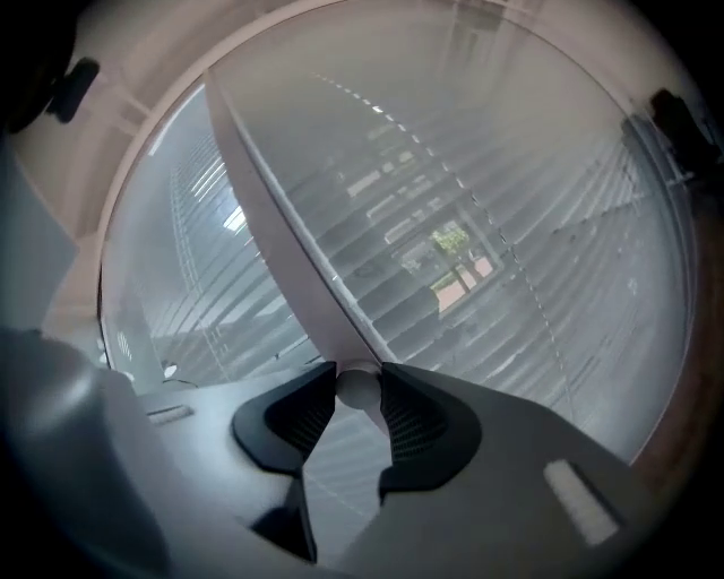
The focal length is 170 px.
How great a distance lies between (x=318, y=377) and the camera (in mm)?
87

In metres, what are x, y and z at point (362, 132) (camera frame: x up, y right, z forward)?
(0.154, 0.001, 0.136)

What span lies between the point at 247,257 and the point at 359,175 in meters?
0.14

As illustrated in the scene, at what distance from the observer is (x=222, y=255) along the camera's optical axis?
0.538ft

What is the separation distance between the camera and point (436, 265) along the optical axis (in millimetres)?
137

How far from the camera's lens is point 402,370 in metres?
0.09

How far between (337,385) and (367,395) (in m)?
0.02

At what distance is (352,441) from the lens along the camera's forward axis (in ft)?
0.50

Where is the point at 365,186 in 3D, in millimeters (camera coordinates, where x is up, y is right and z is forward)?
(90, 4, 140)

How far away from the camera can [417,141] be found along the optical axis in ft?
0.43

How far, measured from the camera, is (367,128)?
136 mm

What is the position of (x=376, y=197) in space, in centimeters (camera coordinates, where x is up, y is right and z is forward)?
(7.8, 1.2, 14.0)

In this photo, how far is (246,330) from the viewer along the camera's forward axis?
0.16 meters

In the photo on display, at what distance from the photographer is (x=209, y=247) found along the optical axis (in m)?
0.17
